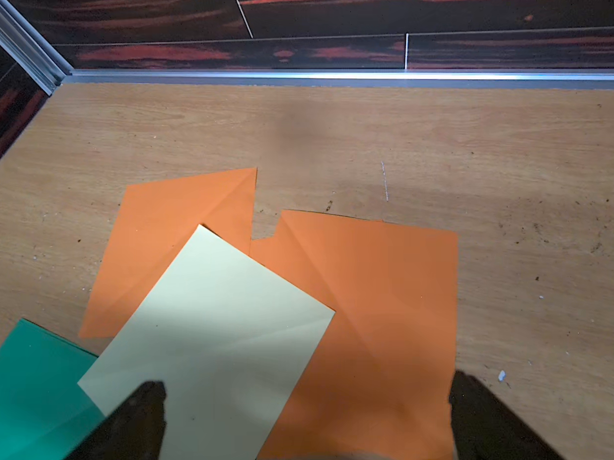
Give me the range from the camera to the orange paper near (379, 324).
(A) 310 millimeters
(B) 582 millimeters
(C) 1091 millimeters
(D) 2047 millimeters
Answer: A
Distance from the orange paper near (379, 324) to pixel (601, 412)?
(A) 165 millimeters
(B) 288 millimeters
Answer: A
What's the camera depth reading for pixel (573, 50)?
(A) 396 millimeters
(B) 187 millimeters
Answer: A
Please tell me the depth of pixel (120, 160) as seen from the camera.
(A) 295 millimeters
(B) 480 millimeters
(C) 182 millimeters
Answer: B
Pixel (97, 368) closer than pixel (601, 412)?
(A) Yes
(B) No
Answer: B
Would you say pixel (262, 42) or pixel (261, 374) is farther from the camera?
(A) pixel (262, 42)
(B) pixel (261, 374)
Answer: A
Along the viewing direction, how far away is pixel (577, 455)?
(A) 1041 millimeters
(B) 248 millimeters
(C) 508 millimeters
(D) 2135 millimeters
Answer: B
